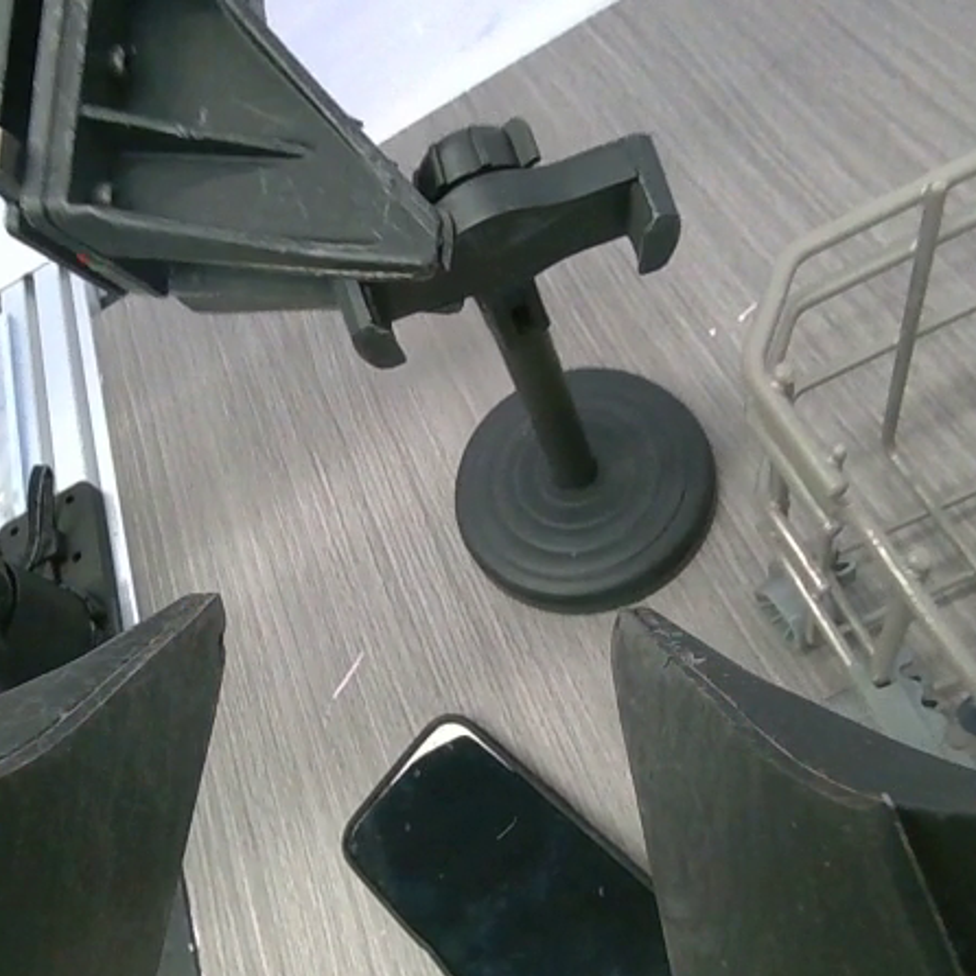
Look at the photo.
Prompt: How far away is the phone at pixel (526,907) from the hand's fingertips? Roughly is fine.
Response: 0.20 meters

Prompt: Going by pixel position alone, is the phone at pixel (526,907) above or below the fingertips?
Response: below

